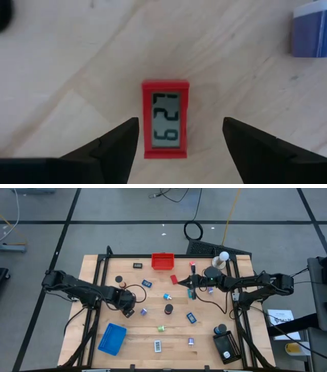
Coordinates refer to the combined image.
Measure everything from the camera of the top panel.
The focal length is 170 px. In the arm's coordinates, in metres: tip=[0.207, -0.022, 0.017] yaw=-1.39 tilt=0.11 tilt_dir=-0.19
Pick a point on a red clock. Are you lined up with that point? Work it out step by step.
Red clock: at (164, 118)
Going straight down, the gripper lands at: (177, 115)
Error right in the image ≈ -0.010 m
Error up in the image ≈ -0.002 m
Image right, in the arm's axes = (cos(yaw), sin(yaw)) = (cos(-1.39), sin(-1.39)) = (0.180, -0.984)
Image up, in the arm's axes = (-sin(yaw), cos(yaw)) = (0.984, 0.180)
Move = error right * image right + error up * image up = -0.010 * (0.180, -0.984) + (-0.002) * (0.984, 0.180) = (-0.004, 0.009) m
New position = tip + move = (0.207, -0.022) + (-0.004, 0.009) = (0.203, -0.013) m
Length of the move = sqrt((-0.004)^2 + 0.009^2) = 0.010 m
Lined up (within 0.02 m)? 0.010 < 0.02, so yes
